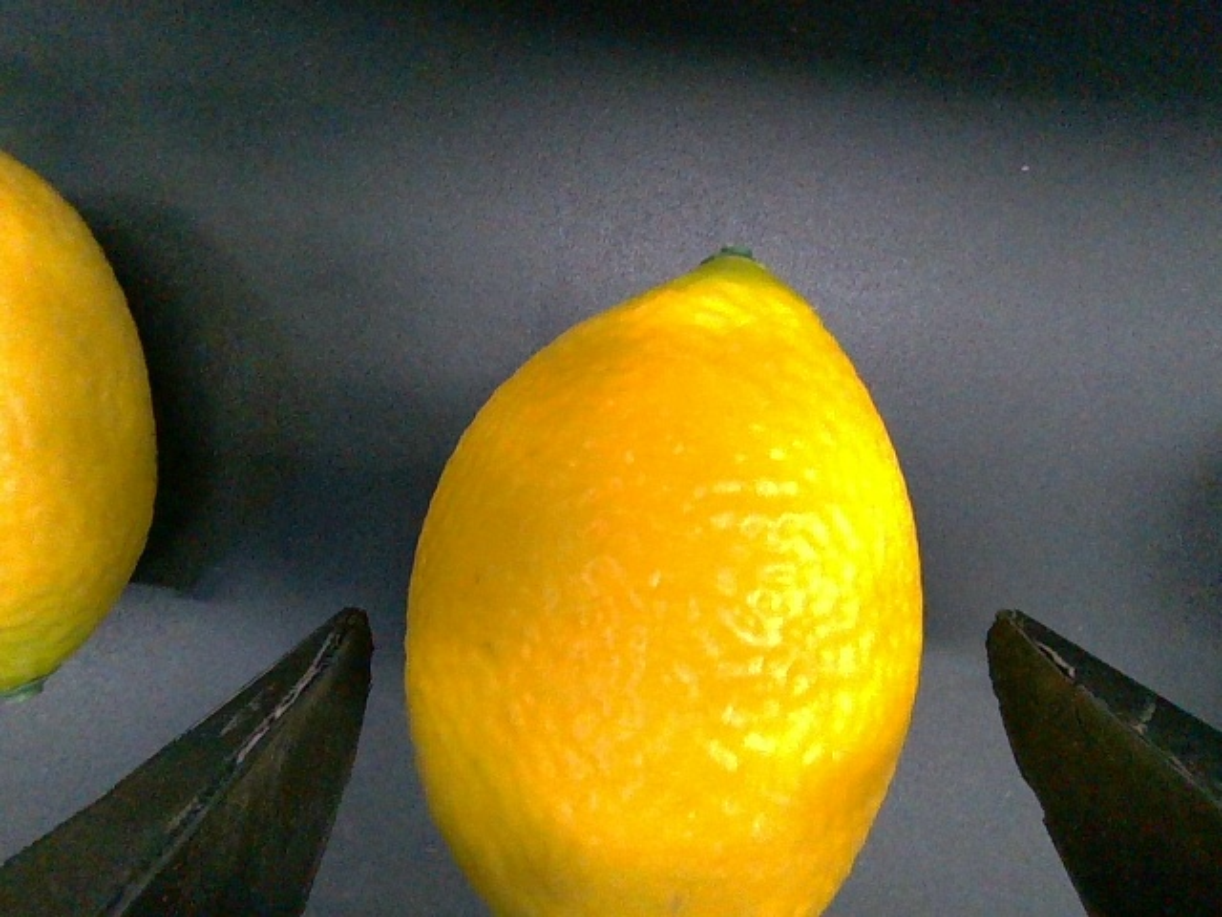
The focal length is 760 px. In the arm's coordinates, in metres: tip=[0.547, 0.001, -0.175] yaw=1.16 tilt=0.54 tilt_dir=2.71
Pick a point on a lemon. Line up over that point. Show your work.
Lemon: pixel (671, 595)
Where the gripper would land: (671, 639)
Gap right in the picture ≈ -0.003 m
Gap up in the picture ≈ 0.010 m
Picture right, in the arm's axes = (cos(yaw), sin(yaw)) = (cos(1.16), sin(1.16)) = (0.399, 0.917)
Picture up, in the arm's axes = (-sin(yaw), cos(yaw)) = (-0.917, 0.399)
Move = gap right × picture right + gap up × picture up = -0.003 × (0.399, 0.917) + 0.010 × (-0.917, 0.399) = (-0.010, 0.001) m
Goal = tip + move = (0.547, 0.001) + (-0.010, 0.001) = (0.537, 0.002) m
Distance to move = √((-0.010)² + 0.001²) = 0.010 m
Already lined up (within 0.02 m)? 0.010 < 0.02, so yes
